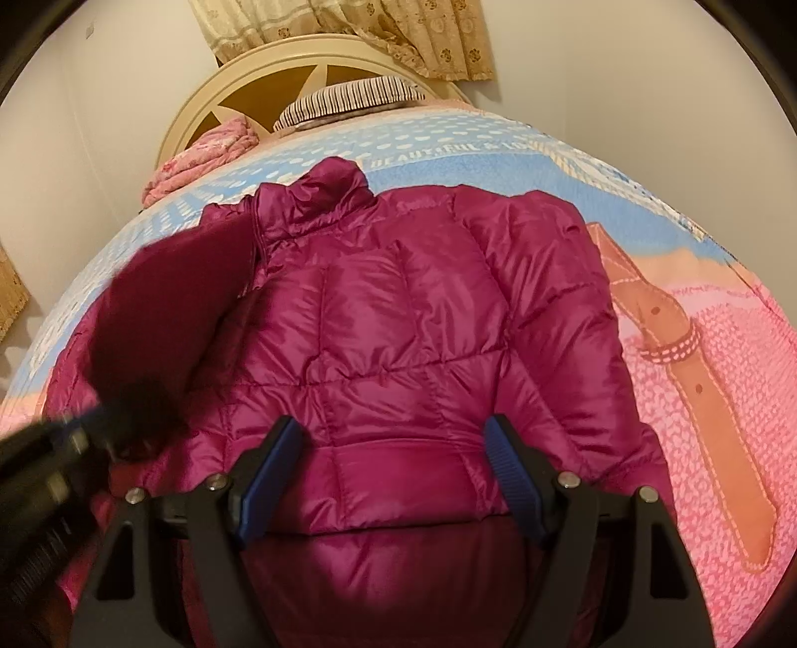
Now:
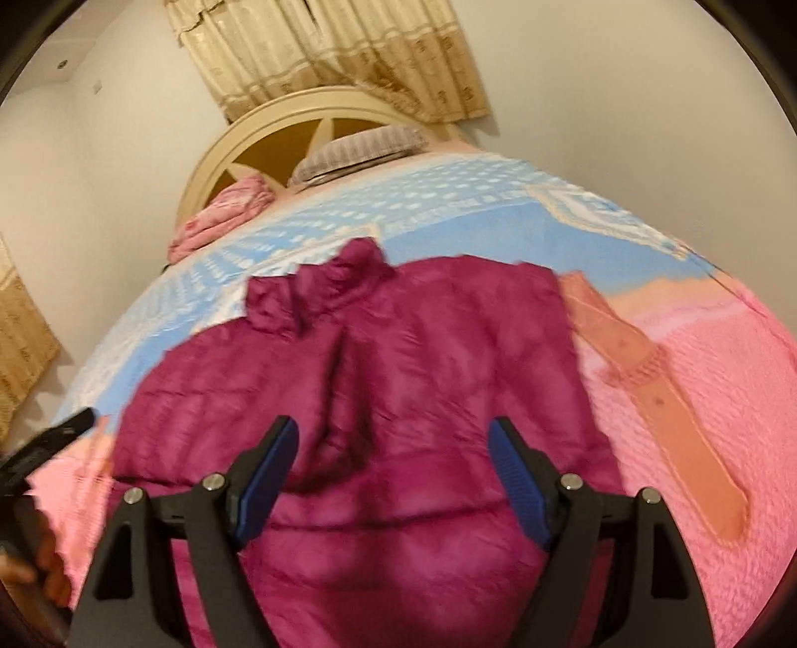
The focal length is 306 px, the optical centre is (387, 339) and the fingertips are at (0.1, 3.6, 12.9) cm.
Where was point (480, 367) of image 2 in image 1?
[483, 323]
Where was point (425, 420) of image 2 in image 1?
[408, 389]
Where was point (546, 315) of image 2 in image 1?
[573, 258]
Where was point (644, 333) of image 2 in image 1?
[677, 302]
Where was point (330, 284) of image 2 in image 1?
[296, 206]
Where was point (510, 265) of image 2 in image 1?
[523, 196]
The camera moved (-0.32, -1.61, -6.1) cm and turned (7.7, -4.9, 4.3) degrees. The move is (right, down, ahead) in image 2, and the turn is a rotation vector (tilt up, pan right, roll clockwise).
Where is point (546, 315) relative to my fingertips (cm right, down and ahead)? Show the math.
In image 1: (573, 258)
Lens distortion: too large to triangulate
Estimated depth ≈ 18.3 cm
Right of the camera ≈ 10.5 cm
Down from the camera ≈ -1.6 cm
Offset = (right, down, depth) − fingertips = (10.5, -1.6, 18.3) − (0.1, 3.6, 12.9) = (10.4, -5.2, 5.4) cm
Between the fingers? no
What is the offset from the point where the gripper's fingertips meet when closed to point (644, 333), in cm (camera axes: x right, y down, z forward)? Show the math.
In image 1: (677, 302)
Lens distortion: too large to triangulate
Estimated depth ≈ 17.9 cm
Right of the camera ≈ 20.4 cm
Down from the camera ≈ -0.5 cm
Offset = (right, down, depth) − fingertips = (20.4, -0.5, 17.9) − (0.1, 3.6, 12.9) = (20.3, -4.1, 5.0) cm
Between the fingers? no
